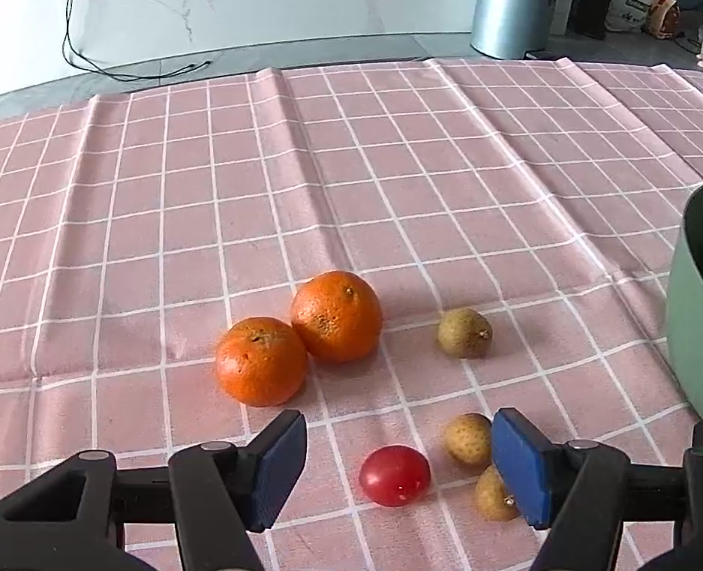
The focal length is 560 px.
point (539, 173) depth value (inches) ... 16
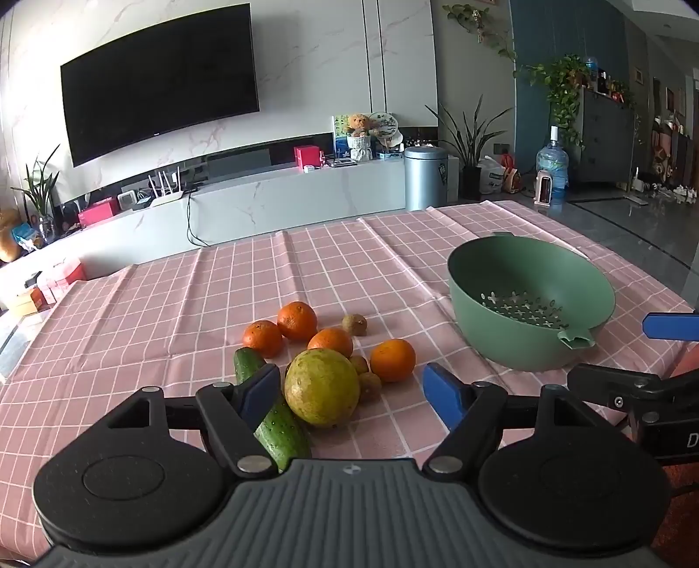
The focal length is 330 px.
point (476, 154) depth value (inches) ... 77
